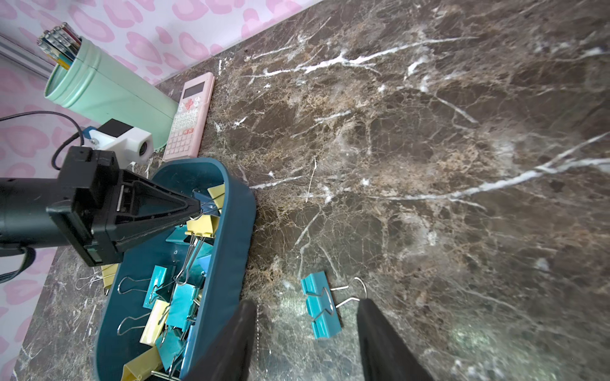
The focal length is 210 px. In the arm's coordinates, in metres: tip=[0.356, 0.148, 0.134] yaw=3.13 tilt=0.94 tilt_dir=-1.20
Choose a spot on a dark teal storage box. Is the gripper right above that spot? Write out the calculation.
Dark teal storage box: pixel (187, 175)
Spot straight below the gripper: (363, 298)
Error right in the picture: about -0.222 m
Error up in the picture: about 0.141 m
Picture right, in the arm's axes = (cos(yaw), sin(yaw)) = (cos(3.13), sin(3.13)) = (-1.000, 0.012)
Picture up, in the arm's axes = (-sin(yaw), cos(yaw)) = (-0.012, -1.000)
Move = error right * picture right + error up * picture up = -0.222 * (-1.000, 0.012) + 0.141 * (-0.012, -1.000) = (0.220, -0.144) m
Goal = tip + move = (0.356, 0.148) + (0.220, -0.144) = (0.576, 0.004) m
Distance to move = sqrt(0.220^2 + (-0.144)^2) = 0.263 m
Lined up (within 0.02 m)? 0.263 >= 0.02, so no
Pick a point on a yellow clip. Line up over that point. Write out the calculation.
Yellow clip: pixel (202, 226)
Spot straight below the gripper: (363, 298)
Error right in the picture: about -0.195 m
Error up in the picture: about 0.074 m
Picture right, in the arm's axes = (cos(yaw), sin(yaw)) = (cos(3.13), sin(3.13)) = (-1.000, 0.012)
Picture up, in the arm's axes = (-sin(yaw), cos(yaw)) = (-0.012, -1.000)
Move = error right * picture right + error up * picture up = -0.195 * (-1.000, 0.012) + 0.074 * (-0.012, -1.000) = (0.194, -0.076) m
Goal = tip + move = (0.356, 0.148) + (0.194, -0.076) = (0.550, 0.072) m
Distance to move = sqrt(0.194^2 + (-0.076)^2) = 0.208 m
Lined up already (within 0.02 m)? 0.208 >= 0.02, so no
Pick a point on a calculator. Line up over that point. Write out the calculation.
Calculator: pixel (193, 105)
Spot straight below the gripper: (363, 298)
Error right in the picture: about -0.275 m
Error up in the picture: about 0.295 m
Picture right, in the arm's axes = (cos(yaw), sin(yaw)) = (cos(3.13), sin(3.13)) = (-1.000, 0.012)
Picture up, in the arm's axes = (-sin(yaw), cos(yaw)) = (-0.012, -1.000)
Move = error right * picture right + error up * picture up = -0.275 * (-1.000, 0.012) + 0.295 * (-0.012, -1.000) = (0.271, -0.298) m
Goal = tip + move = (0.356, 0.148) + (0.271, -0.298) = (0.627, -0.150) m
Distance to move = sqrt(0.271^2 + (-0.298)^2) = 0.403 m
Lined up already (within 0.02 m)? 0.403 >= 0.02, so no
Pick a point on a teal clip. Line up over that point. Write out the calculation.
Teal clip: pixel (185, 292)
Spot straight below the gripper: (363, 298)
Error right in the picture: about -0.201 m
Error up in the picture: about 0.000 m
Picture right, in the arm's axes = (cos(yaw), sin(yaw)) = (cos(3.13), sin(3.13)) = (-1.000, 0.012)
Picture up, in the arm's axes = (-sin(yaw), cos(yaw)) = (-0.012, -1.000)
Move = error right * picture right + error up * picture up = -0.201 * (-1.000, 0.012) + 0.000 * (-0.012, -1.000) = (0.201, -0.002) m
Goal = tip + move = (0.356, 0.148) + (0.201, -0.002) = (0.557, 0.146) m
Distance to move = sqrt(0.201^2 + (-0.002)^2) = 0.201 m
Lined up already (within 0.02 m)? 0.201 >= 0.02, so no
